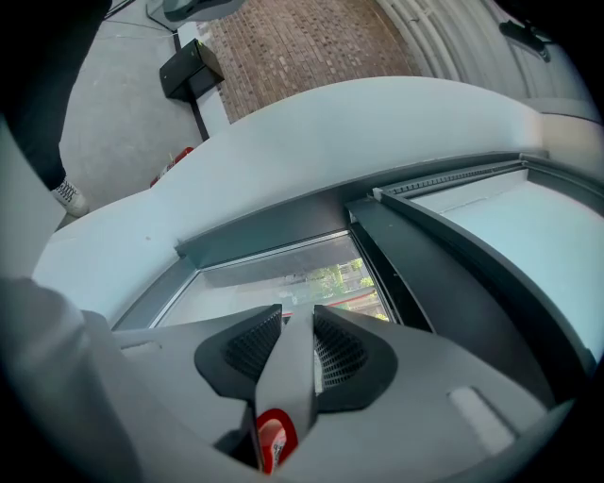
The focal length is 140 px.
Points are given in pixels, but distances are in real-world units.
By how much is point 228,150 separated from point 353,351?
452 mm

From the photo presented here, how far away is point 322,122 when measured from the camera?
283 millimetres

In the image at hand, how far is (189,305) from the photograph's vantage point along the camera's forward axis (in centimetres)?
34.3

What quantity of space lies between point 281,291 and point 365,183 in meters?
0.31

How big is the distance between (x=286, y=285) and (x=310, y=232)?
0.15m

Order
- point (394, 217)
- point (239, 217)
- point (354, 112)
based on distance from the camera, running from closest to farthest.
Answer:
point (394, 217)
point (354, 112)
point (239, 217)

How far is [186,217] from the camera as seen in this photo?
43.1cm

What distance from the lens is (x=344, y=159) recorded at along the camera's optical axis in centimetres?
32.3

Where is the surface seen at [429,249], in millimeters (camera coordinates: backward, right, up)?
(-123, 143, -13)

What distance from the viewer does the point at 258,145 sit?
318mm

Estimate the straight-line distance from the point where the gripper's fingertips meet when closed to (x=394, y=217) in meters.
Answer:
0.21

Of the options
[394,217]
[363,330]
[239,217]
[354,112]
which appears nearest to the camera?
[363,330]

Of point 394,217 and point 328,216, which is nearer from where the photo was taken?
point 394,217

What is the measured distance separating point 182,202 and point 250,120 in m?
0.35

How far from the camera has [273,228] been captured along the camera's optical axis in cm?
38.2

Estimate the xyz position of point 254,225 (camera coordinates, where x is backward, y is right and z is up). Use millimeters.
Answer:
(-382, -126, 32)

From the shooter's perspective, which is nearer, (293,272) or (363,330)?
(363,330)

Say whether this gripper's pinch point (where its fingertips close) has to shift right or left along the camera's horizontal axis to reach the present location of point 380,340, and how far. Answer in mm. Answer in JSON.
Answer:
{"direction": "right", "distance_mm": 46}

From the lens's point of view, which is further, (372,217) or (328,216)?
(328,216)

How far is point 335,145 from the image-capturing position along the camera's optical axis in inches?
12.16

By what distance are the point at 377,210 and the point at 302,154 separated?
22.4cm

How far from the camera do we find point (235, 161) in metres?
0.34

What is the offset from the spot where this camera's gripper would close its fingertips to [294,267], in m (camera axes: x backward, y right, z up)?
(-0.248, -0.005, -0.023)

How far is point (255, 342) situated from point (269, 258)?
0.35 meters

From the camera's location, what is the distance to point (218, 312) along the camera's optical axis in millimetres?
300

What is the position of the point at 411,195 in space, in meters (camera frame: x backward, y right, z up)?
(-0.262, 0.248, 0.093)

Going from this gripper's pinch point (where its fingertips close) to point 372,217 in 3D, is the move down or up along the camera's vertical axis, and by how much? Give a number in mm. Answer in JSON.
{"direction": "up", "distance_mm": 88}
